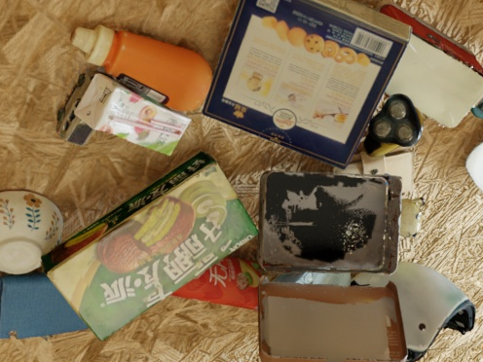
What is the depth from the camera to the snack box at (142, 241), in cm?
108.2
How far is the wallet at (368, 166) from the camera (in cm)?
119.7
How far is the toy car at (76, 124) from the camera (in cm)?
98.2
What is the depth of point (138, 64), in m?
0.913
